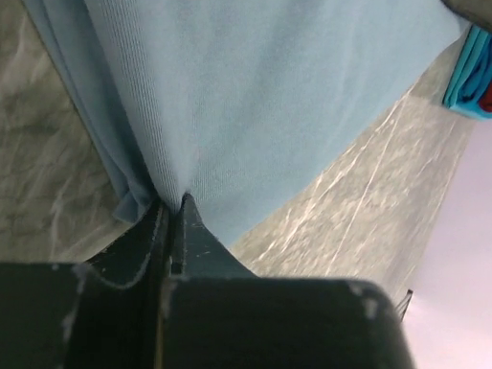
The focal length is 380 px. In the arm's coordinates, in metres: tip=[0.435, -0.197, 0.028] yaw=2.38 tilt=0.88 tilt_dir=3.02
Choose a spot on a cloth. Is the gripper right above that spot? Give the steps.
Cloth: pixel (222, 54)
Spot straight below the gripper: (158, 190)
Error right in the image: about 0.030 m
Error up in the image: about 0.054 m
Image right, in the arm's axes = (cos(yaw), sin(yaw)) = (cos(2.38), sin(2.38)) = (-0.724, 0.690)
Image up, in the arm's axes = (-sin(yaw), cos(yaw)) = (-0.690, -0.724)
Move = error right * image right + error up * image up = 0.030 * (-0.724, 0.690) + 0.054 * (-0.690, -0.724) = (-0.059, -0.018) m
Goal = tip + move = (0.435, -0.197) + (-0.059, -0.018) = (0.376, -0.215) m
Distance to move = sqrt((-0.059)^2 + (-0.018)^2) = 0.062 m
Lined up (within 0.02 m)? 0.062 >= 0.02, so no
